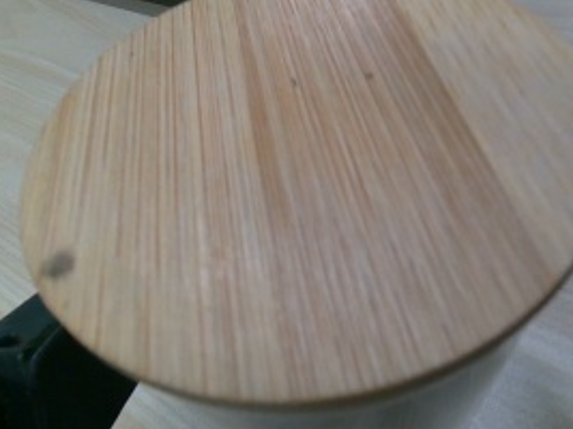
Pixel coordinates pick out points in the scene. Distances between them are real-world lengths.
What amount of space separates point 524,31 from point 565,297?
0.299 feet

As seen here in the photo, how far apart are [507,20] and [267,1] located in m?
0.035

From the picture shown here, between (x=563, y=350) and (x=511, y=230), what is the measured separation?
0.093 m

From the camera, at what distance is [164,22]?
0.074 m

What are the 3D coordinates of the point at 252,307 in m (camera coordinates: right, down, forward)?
(-0.003, 0.009, 0.044)

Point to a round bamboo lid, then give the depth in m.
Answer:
[314,181], 0.051 m

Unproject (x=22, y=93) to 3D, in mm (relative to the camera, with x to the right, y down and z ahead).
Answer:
(-120, -55, 228)

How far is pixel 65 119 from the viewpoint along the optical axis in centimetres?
6.4

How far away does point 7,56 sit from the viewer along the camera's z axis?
9.86 inches

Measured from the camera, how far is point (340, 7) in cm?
6.8

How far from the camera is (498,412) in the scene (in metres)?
0.108

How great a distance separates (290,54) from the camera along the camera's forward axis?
0.064 meters

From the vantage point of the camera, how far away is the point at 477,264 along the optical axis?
0.041m

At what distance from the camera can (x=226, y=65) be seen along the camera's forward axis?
0.212ft

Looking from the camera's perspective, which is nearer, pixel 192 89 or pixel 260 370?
pixel 260 370

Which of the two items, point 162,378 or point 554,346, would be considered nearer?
point 162,378

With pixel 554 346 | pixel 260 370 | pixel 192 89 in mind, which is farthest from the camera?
pixel 554 346
